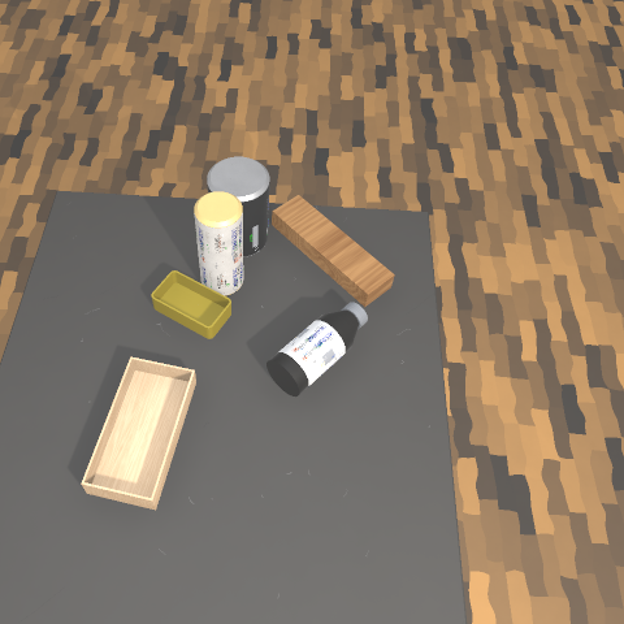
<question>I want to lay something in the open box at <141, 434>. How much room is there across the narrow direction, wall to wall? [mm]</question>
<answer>70 mm.</answer>
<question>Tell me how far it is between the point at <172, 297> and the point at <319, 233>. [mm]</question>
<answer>201 mm.</answer>
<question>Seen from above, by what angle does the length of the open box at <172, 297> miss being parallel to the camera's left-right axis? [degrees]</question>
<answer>29°.</answer>
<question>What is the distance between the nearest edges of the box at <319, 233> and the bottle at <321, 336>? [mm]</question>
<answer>27 mm.</answer>
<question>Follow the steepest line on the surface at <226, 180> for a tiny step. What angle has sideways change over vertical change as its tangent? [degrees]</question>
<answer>90°.</answer>
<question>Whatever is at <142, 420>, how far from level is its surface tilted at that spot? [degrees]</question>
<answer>0°.</answer>
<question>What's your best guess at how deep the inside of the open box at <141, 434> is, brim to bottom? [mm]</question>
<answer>26 mm.</answer>
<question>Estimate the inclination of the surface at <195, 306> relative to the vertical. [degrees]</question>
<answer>90°.</answer>
